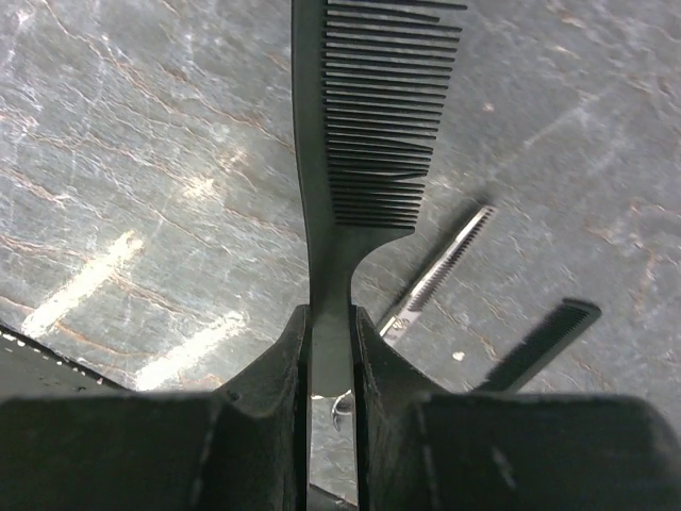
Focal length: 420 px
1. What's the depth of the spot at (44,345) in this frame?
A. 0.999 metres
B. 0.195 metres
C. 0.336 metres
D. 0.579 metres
B
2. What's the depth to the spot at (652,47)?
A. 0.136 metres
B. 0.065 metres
A
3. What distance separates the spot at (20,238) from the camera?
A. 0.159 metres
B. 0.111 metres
A
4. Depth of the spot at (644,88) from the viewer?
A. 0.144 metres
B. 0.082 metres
A
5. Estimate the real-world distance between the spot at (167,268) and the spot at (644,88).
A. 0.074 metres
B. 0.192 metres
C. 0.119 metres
B
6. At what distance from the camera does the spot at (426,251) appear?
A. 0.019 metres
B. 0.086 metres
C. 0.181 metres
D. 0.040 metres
C
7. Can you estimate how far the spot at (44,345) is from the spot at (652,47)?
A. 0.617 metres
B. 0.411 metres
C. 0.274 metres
C
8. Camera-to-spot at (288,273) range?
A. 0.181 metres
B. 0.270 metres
A
